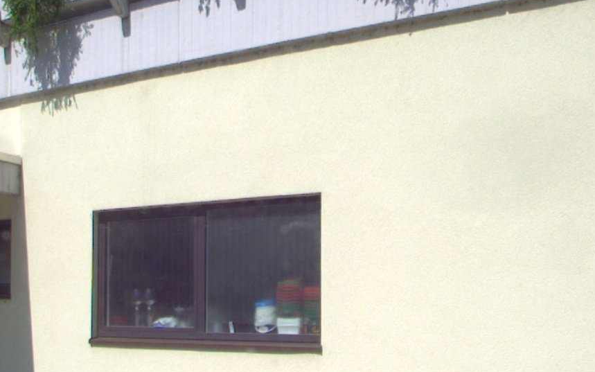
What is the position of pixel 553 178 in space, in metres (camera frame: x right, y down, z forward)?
(2.20, -0.04, 6.24)

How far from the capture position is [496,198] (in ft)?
21.0

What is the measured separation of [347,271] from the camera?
22.2ft

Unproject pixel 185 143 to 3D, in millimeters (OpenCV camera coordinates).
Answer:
(-1261, -456, 7715)

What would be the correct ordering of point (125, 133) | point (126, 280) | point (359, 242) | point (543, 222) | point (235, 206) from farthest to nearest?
point (126, 280) > point (125, 133) > point (235, 206) > point (359, 242) > point (543, 222)

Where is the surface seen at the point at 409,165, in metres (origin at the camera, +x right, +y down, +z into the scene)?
(1.05, -0.18, 6.71)

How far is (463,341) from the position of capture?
6.28 metres

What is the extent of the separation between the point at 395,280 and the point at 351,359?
862mm

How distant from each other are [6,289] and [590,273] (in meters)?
6.83

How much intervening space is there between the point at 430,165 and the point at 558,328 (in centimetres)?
180

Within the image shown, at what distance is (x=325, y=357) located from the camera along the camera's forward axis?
6.71 metres

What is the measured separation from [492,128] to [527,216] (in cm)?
83

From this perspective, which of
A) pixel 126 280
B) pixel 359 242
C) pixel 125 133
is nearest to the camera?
pixel 359 242

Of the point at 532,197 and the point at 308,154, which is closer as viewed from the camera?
the point at 532,197

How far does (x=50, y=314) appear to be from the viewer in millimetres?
8167

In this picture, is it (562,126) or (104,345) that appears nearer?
(562,126)

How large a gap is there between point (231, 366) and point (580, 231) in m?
3.59

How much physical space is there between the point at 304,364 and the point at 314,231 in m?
1.31

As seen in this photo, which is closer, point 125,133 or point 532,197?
point 532,197

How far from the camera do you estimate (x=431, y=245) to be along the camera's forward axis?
21.4 feet

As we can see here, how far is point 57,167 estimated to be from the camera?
8434mm

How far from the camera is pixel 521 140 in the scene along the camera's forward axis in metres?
6.37

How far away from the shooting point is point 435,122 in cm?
670
